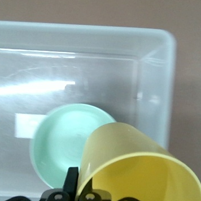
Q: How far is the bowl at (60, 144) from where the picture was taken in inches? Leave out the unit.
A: 12.7
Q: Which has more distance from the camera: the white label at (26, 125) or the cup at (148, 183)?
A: white label
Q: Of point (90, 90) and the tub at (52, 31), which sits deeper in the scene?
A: point (90, 90)
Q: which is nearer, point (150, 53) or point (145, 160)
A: point (145, 160)
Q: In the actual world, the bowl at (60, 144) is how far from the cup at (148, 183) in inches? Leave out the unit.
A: 6.8
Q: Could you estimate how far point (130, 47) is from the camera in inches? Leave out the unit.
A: 10.8
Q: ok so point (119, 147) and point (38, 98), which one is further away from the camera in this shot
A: point (38, 98)
